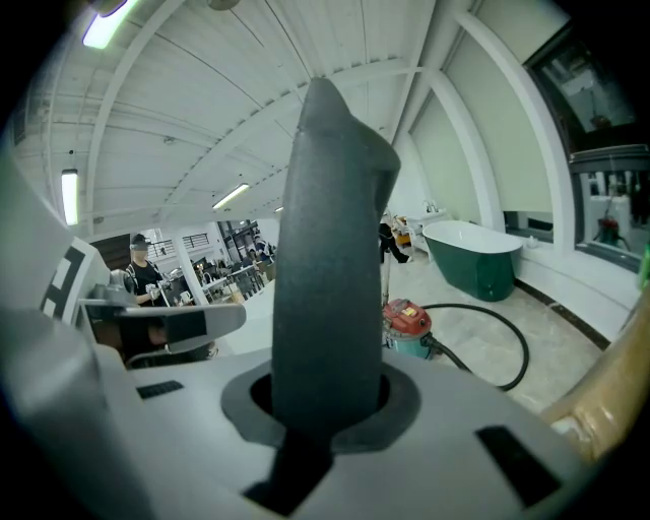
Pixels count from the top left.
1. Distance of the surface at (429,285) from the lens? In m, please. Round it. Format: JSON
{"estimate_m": 1.73}
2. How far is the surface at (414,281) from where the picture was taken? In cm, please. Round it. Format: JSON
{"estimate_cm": 196}
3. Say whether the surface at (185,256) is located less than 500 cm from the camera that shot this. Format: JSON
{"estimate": true}
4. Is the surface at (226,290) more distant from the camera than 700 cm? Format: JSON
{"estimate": false}
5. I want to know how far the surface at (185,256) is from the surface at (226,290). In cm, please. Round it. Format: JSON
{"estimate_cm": 150}
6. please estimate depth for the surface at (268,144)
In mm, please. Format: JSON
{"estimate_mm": 2283}
